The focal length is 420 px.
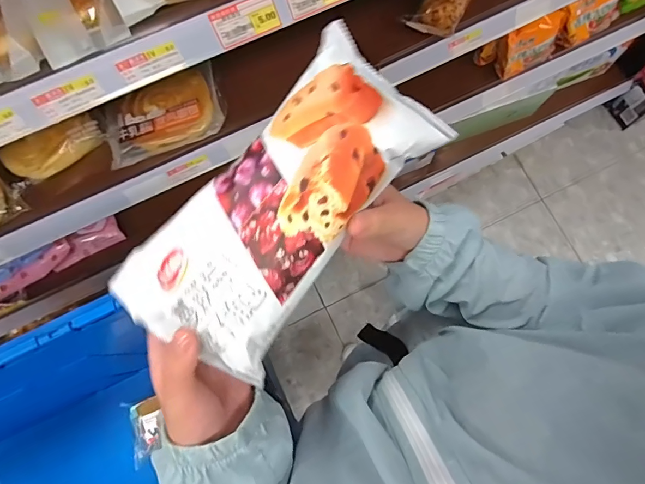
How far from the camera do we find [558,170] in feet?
4.58

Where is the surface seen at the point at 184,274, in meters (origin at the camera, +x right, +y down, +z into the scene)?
(-0.075, 0.018, 0.239)

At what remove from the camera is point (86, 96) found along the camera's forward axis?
0.45m

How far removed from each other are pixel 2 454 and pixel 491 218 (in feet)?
4.54

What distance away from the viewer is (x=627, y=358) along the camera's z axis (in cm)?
20.6

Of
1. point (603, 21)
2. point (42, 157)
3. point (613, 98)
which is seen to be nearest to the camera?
point (42, 157)

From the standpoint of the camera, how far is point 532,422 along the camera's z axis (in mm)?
207

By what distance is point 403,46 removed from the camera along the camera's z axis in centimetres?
68.3

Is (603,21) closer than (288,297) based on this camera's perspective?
No

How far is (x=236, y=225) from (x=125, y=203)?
526 mm

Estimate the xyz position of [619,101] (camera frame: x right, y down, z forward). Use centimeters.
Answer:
(104.6, -49.5, 135.9)

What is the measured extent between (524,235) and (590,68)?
559 mm

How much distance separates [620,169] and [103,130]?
5.185 ft

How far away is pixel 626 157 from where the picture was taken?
4.590 ft

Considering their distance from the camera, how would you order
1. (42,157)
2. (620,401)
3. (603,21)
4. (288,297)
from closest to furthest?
(620,401) → (288,297) → (42,157) → (603,21)

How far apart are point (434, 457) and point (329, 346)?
1.16 meters

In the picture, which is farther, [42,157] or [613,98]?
[613,98]

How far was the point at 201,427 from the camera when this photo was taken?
265mm

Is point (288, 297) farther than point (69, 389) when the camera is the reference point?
No

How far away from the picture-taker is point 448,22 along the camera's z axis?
0.63 metres

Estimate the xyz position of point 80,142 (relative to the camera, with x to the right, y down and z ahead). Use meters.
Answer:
(-0.349, -0.146, 0.638)

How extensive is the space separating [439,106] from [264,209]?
987 millimetres

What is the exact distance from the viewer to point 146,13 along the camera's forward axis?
0.41m
